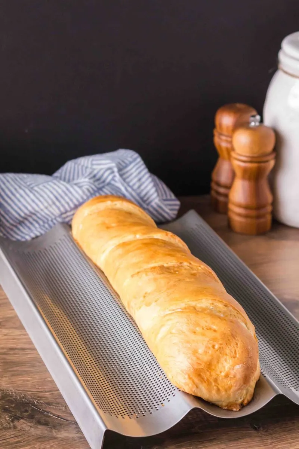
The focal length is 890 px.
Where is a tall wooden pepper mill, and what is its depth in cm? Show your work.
Position in the image: (252, 179)
Edge pixels: (248, 233), (255, 116)
Span in the image = sqrt((255 - 248)**2 + (233 - 116)**2) = 117 px
Real span ~ 14.2 cm
Depth = focal length * real span / span in the image = 890 * 14.2 / 117 = 108.0 cm
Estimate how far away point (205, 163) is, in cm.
123.8
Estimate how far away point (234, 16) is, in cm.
115.2
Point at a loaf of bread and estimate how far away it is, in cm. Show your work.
Position in the image: (172, 301)
Edge pixels: (91, 199), (249, 400)
Span in the image = sqrt((249 - 91)**2 + (400 - 199)**2) = 256 px
Real span ~ 24.1 cm
Depth = focal length * real span / span in the image = 890 * 24.1 / 256 = 83.8 cm
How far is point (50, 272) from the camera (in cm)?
100.3
